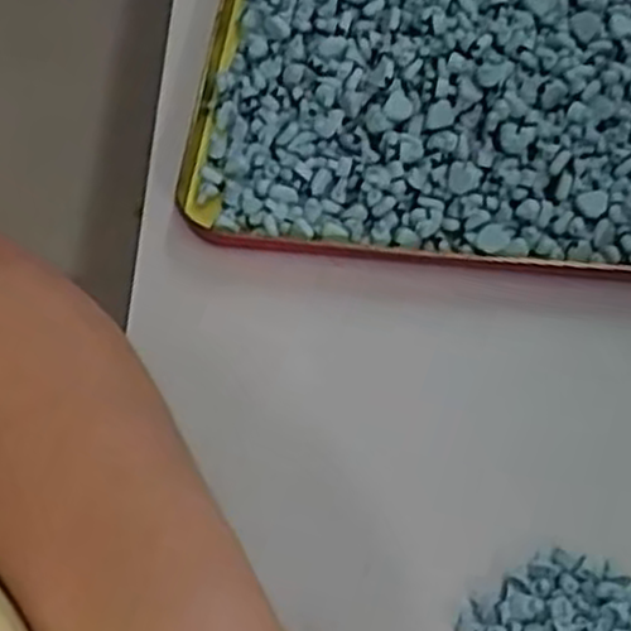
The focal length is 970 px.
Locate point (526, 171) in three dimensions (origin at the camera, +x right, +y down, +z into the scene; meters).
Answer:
(0.082, -0.056, 0.380)

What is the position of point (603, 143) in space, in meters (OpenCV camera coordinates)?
(0.114, -0.068, 0.385)

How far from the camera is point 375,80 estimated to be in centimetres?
39.5

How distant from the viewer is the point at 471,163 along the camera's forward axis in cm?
38.2

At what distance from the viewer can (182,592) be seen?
22.0 cm

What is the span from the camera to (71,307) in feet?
1.04

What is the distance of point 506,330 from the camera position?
0.36m

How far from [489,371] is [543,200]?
71mm

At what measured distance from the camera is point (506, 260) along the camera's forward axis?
0.36 metres

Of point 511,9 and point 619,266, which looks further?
point 511,9

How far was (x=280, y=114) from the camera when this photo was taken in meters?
0.41

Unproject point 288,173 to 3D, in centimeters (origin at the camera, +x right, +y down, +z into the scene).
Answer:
(-1.1, -5.6, 39.1)

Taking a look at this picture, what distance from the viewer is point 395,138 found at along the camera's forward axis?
15.28 inches

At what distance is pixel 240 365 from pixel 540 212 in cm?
12.9

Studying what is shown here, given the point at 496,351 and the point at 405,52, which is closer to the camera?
the point at 496,351

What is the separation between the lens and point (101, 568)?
0.23 metres

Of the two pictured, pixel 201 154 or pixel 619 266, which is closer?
pixel 619 266

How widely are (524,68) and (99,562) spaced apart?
10.57 inches

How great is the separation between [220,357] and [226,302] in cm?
2.2

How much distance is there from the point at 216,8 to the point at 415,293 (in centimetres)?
18.4

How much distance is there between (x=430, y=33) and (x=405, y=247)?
0.10 meters
